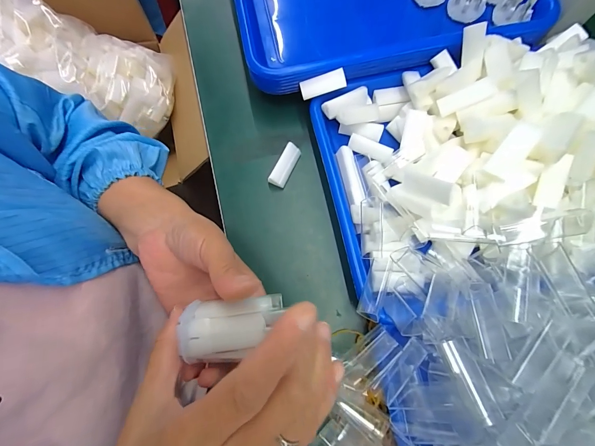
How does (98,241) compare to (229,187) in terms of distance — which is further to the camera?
(229,187)

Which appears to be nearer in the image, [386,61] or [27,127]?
[27,127]

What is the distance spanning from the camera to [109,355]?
0.716 feet

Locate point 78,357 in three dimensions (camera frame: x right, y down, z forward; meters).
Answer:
(-0.146, 0.089, 0.199)

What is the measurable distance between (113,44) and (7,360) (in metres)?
0.533

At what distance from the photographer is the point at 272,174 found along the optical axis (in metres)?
0.306

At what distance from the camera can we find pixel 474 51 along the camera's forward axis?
29.0 centimetres

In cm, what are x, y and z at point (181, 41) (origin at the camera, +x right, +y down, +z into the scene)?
(-23.6, -37.1, 61.1)

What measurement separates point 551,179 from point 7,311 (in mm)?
391

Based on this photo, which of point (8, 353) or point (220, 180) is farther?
point (220, 180)

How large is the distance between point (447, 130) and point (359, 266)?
0.150 metres

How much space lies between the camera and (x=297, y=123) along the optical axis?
342 mm

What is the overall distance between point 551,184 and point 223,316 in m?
0.274

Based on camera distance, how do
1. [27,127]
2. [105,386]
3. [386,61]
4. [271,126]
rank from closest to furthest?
1. [105,386]
2. [27,127]
3. [386,61]
4. [271,126]

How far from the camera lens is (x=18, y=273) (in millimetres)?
169

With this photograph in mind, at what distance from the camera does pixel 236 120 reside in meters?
0.348

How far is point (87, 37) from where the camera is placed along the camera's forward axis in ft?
1.646

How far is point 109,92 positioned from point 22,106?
11.42 inches

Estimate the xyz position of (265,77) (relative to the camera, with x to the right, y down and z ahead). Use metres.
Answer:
(-0.032, -0.145, 0.299)

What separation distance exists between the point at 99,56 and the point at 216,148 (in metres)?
0.354

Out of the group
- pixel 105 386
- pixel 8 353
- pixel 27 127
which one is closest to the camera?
pixel 8 353

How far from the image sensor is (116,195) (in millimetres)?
260

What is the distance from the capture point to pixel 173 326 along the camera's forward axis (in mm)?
185
